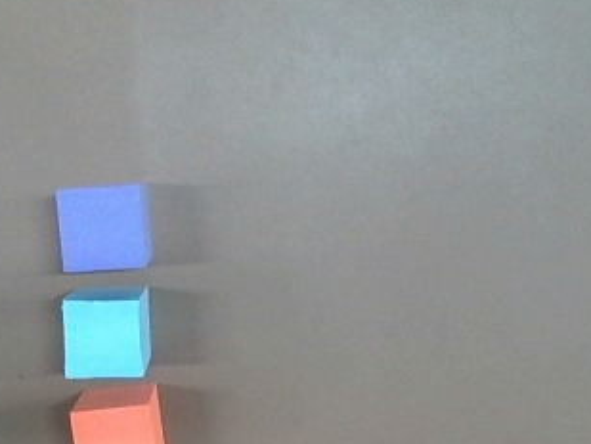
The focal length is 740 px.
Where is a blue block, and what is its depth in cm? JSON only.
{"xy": [104, 219], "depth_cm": 53.2}
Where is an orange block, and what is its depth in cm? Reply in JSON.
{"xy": [115, 420], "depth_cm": 56.8}
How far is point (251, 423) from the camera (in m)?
0.629
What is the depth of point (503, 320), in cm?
60.7
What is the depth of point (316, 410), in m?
0.626
